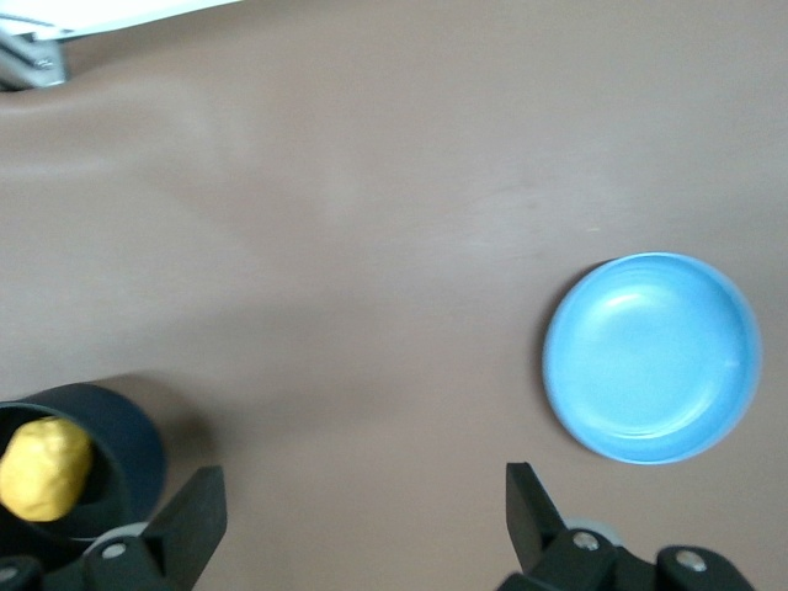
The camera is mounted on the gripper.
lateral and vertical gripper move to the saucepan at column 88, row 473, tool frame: 27 cm left, 13 cm down.
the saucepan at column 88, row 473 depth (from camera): 43 cm.
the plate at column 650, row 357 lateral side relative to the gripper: Right.
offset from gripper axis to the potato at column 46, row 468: 28 cm left, 11 cm down.
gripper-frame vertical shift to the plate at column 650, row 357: 3 cm down.
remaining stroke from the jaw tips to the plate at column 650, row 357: 28 cm.
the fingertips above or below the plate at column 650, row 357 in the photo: Below.
